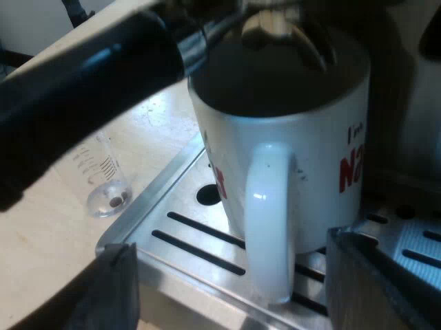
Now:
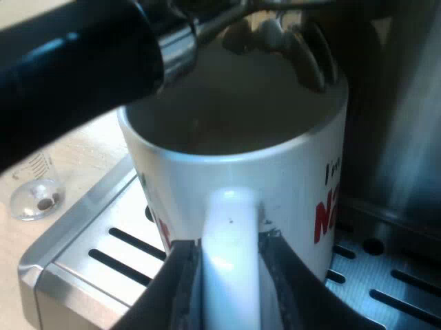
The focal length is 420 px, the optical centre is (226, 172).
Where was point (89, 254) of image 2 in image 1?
[153, 234]
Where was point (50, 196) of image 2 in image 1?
[120, 195]
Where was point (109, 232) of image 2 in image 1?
[168, 215]
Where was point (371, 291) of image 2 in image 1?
[404, 251]
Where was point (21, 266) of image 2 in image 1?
[97, 249]
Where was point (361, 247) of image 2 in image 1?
[394, 213]
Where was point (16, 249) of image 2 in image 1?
[95, 241]
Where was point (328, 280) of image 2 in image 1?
hidden
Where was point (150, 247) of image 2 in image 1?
[202, 226]
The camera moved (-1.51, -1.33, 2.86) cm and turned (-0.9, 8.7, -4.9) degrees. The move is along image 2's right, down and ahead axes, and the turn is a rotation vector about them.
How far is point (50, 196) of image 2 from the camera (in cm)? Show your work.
Same point in image 1: (120, 195)
Lens distortion: small
Without the rotation = (120, 195) rotated by (0.9, -8.7, 4.9) degrees = (48, 177)
Shift in y = 177 - 196 = -19 px
Pixels from centre = 177 - 172 = 5 px
Depth = (focal length × move down - pixels from centre × move ahead) / shift = (420 × (-1.33) - 5 × 2.86) / (-19) = (-558.6 - 14.3) / (-19) = -572.9 / (-19) = 30.2 cm
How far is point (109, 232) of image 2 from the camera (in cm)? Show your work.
Same point in image 1: (168, 215)
Lens distortion: small
Without the rotation = (168, 215) rotated by (0.9, -8.7, 4.9) degrees = (98, 202)
Shift in y = 202 - 232 = -30 px
Pixels from centre = 202 - 172 = 30 px
Depth = (focal length × move down - pixels from centre × move ahead) / shift = (420 × (-1.33) - 30 × 2.86) / (-30) = (-558.6 - 85.8) / (-30) = -644.4 / (-30) = 21.5 cm
